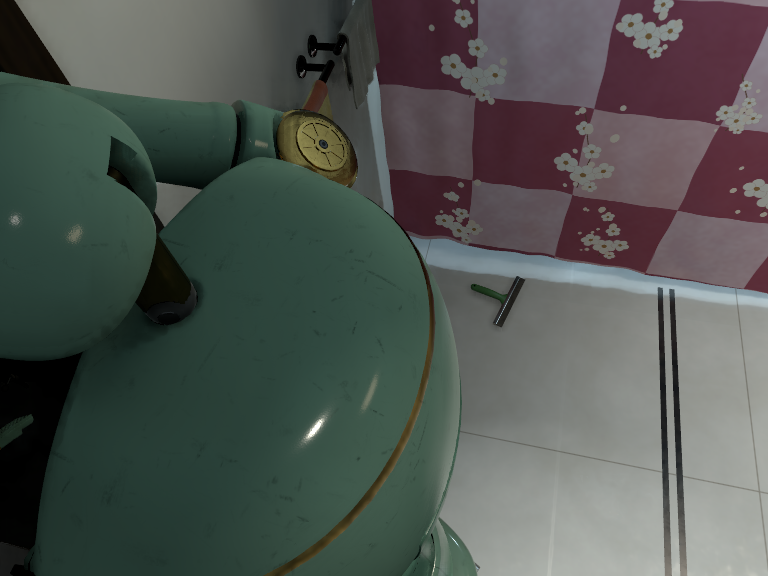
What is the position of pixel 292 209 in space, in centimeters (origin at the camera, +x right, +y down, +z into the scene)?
(-7.3, -6.3, 44.0)

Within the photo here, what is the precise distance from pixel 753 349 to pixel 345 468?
6.916 ft

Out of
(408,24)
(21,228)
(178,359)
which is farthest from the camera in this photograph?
(408,24)

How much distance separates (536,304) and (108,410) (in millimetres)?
1967

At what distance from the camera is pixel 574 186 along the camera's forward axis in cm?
183.3

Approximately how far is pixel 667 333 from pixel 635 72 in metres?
1.011

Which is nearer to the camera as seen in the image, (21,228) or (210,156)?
(21,228)

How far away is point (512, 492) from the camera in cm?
177.6

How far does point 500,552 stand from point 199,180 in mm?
1563

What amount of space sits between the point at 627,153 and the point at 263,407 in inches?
64.50

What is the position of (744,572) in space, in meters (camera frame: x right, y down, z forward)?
(1.040, 0.821, 1.585)

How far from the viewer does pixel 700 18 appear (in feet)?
4.290

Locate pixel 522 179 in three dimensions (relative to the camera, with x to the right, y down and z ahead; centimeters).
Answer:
(46.9, -36.8, 186.2)

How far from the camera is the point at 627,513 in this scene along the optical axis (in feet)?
5.594

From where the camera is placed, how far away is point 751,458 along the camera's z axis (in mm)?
1757

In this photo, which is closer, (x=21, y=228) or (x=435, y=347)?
(x=21, y=228)

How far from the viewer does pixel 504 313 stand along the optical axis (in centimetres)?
214.4

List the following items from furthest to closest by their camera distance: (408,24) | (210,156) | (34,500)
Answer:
1. (34,500)
2. (408,24)
3. (210,156)

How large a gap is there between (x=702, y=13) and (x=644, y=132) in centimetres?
35.9

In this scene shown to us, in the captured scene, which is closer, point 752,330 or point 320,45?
point 320,45

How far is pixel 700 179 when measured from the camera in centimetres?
168.1

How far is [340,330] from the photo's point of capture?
37.2cm

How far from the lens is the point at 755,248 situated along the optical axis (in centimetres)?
185.4
